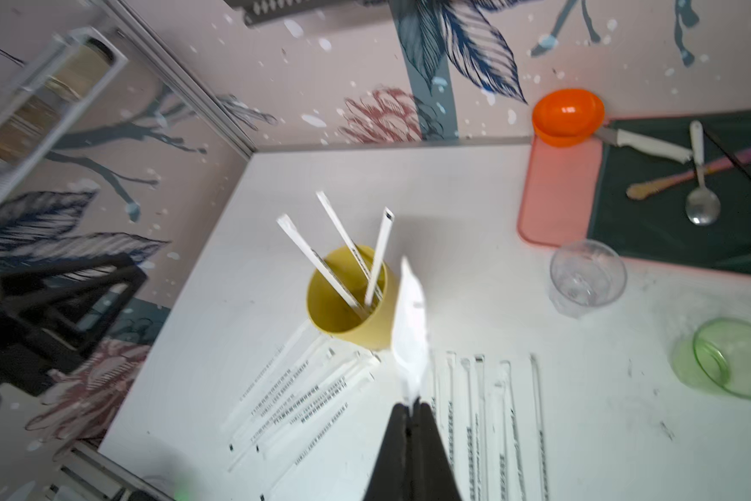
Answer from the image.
> 20 cm forward along the gripper axis — would that still leave it short of the pale yellow cylindrical plastic cup? Reply YES or NO.
YES
> How far must I translate sideways so my jaws align with the pale yellow cylindrical plastic cup in centimetres? Digits only. Positive means left.
10.9
